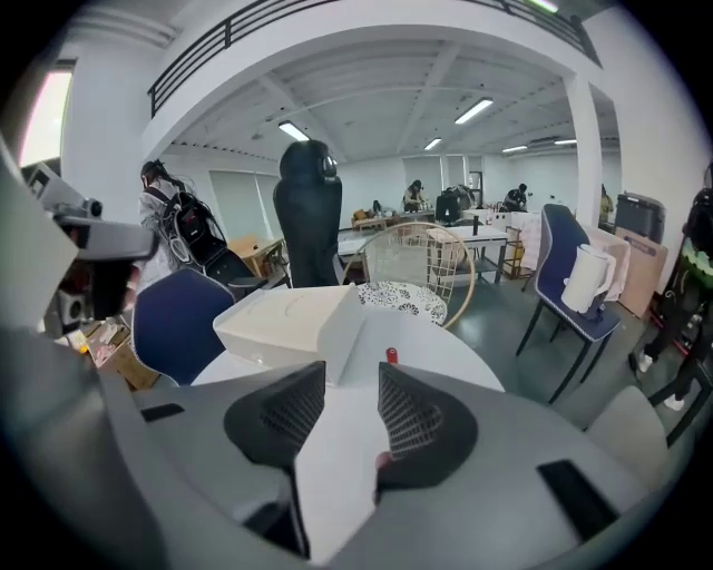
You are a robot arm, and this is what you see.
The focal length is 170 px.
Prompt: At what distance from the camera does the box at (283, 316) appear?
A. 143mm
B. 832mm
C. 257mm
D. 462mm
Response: C

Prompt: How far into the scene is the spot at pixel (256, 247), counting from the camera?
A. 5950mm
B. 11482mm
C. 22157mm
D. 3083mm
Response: D

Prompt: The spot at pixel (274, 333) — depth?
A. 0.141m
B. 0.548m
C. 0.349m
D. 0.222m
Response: D

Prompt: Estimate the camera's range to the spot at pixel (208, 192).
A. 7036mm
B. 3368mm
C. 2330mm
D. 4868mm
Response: C

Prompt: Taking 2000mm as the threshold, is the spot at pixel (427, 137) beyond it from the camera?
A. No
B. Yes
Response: B

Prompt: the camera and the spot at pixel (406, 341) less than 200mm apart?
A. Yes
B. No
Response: B

